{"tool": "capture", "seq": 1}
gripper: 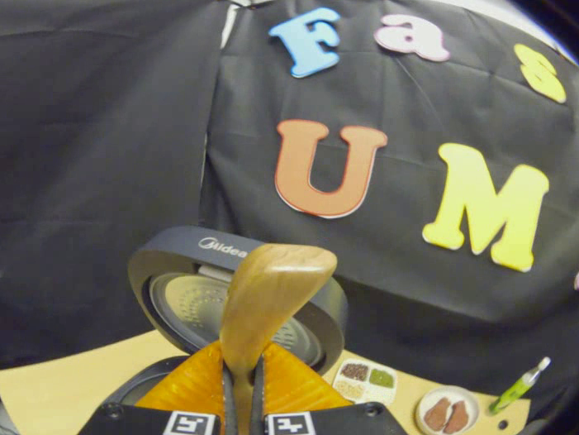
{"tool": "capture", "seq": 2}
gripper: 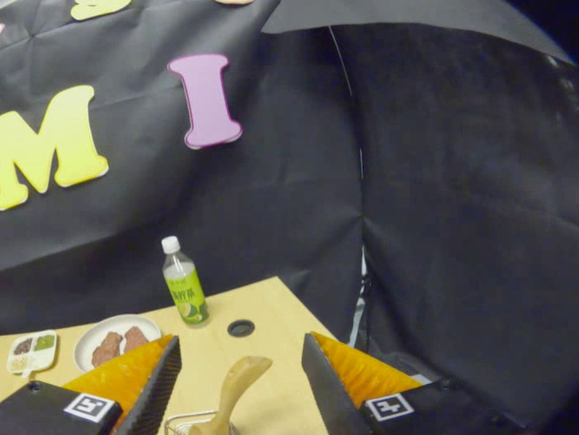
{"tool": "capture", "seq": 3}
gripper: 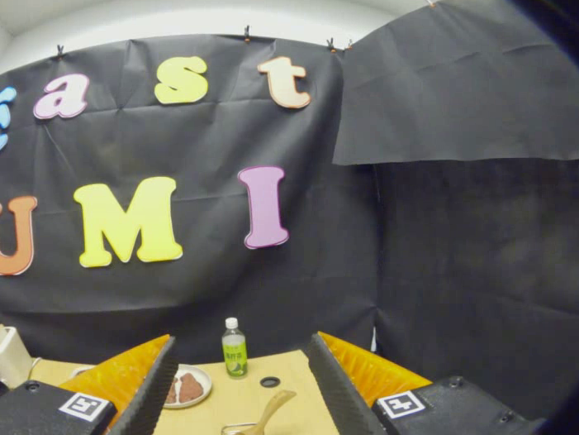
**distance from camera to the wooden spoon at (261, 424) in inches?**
12.8 in.

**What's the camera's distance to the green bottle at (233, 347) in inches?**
23.3 in.

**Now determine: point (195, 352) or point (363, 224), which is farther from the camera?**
Point (363, 224).

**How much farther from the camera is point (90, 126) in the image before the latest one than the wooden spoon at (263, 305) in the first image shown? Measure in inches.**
16.3 in.

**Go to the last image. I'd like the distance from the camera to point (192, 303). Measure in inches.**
31.8 in.

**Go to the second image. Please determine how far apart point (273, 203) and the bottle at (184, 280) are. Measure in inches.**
16.5 in.

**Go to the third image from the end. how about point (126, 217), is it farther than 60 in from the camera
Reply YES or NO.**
NO.

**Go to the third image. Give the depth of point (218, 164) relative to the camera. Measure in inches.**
34.8 in.

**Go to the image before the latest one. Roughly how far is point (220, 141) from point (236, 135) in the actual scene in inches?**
1.9 in.

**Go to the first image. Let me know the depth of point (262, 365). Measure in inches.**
4.0 in.

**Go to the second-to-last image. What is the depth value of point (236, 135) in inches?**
27.6 in.

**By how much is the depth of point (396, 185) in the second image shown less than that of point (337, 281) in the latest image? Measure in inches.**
9.8 in.

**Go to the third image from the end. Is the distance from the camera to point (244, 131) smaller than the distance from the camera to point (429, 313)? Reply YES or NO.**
NO.

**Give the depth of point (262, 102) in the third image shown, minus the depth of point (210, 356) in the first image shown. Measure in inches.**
33.9 in.

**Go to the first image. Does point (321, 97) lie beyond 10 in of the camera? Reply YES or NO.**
YES.

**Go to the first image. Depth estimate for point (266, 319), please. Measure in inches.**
3.7 in.

